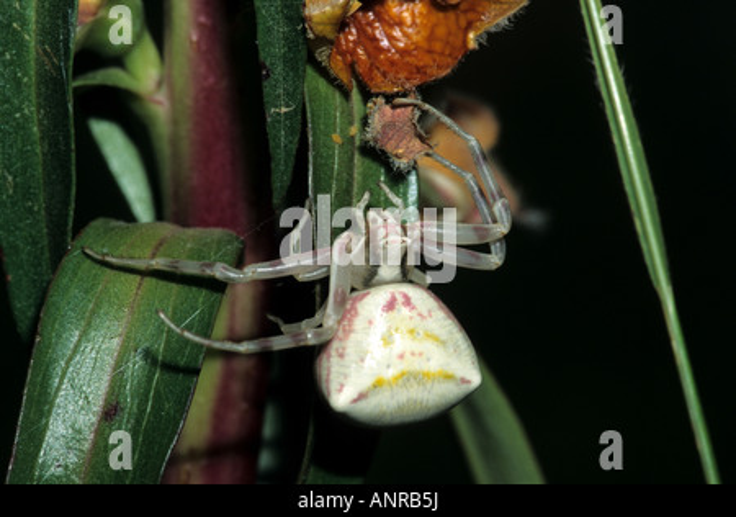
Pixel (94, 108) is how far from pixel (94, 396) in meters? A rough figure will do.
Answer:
approx 0.02 m
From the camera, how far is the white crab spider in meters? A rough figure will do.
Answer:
Roughly 0.07 m.
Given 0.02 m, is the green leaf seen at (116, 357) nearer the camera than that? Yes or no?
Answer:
no
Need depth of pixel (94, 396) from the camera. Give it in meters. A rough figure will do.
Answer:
Roughly 0.06 m.
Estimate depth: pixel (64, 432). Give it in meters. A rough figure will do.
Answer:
It's roughly 0.06 m from the lens.
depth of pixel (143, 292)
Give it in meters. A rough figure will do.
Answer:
Around 0.06 m.
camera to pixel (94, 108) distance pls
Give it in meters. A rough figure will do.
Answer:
Somewhere near 0.07 m.
